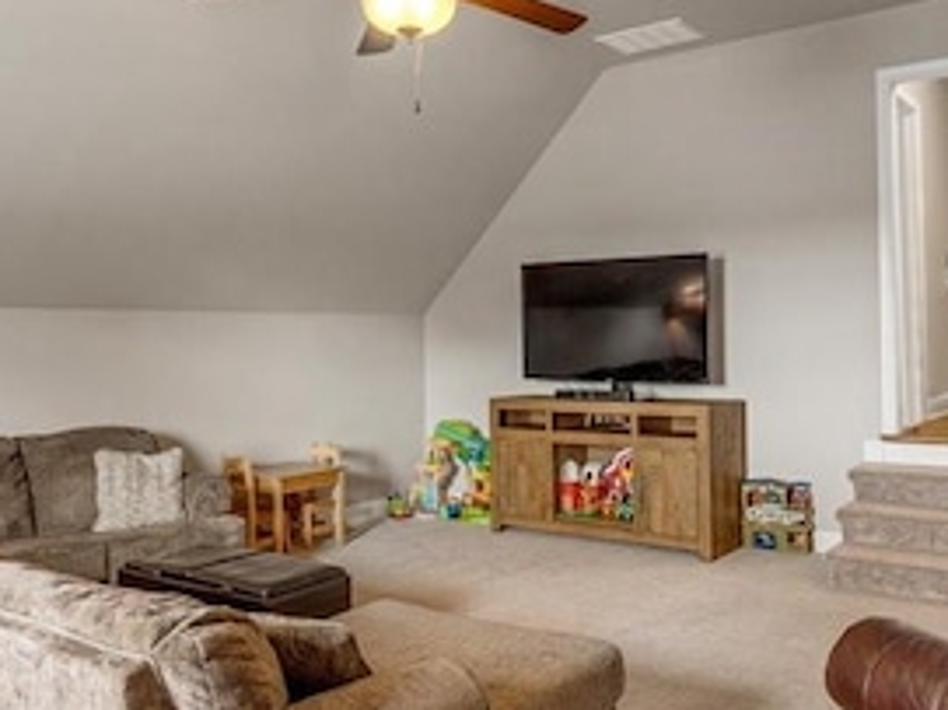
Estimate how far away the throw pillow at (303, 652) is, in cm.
209.8
